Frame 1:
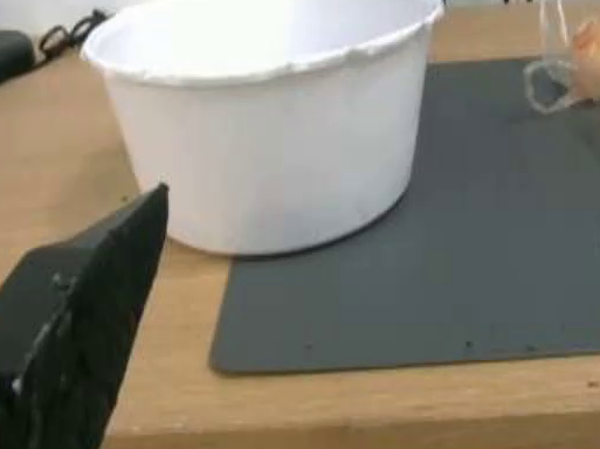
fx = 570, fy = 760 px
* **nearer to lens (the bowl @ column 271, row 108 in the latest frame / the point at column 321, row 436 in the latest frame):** The point at column 321, row 436 in the latest frame
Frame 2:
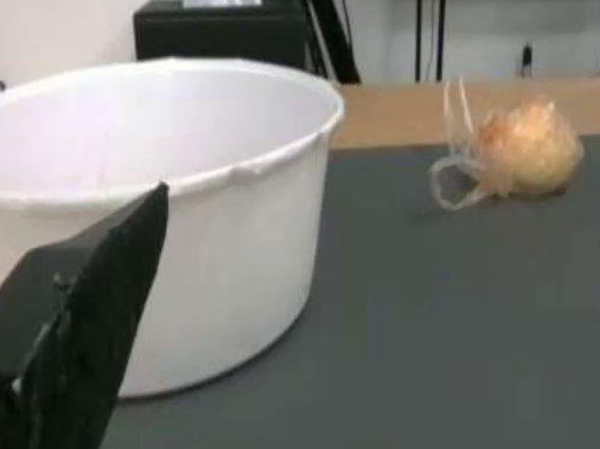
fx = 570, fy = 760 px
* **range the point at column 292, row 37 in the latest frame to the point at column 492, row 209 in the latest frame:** 0.323 meters
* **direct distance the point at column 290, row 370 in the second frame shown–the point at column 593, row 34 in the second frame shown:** 3.434 meters
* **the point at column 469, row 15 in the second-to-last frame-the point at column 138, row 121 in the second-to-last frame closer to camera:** The point at column 138, row 121 in the second-to-last frame
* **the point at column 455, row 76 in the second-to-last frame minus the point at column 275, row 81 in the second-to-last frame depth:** 0.280 meters
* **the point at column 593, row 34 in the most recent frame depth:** 3.152 meters
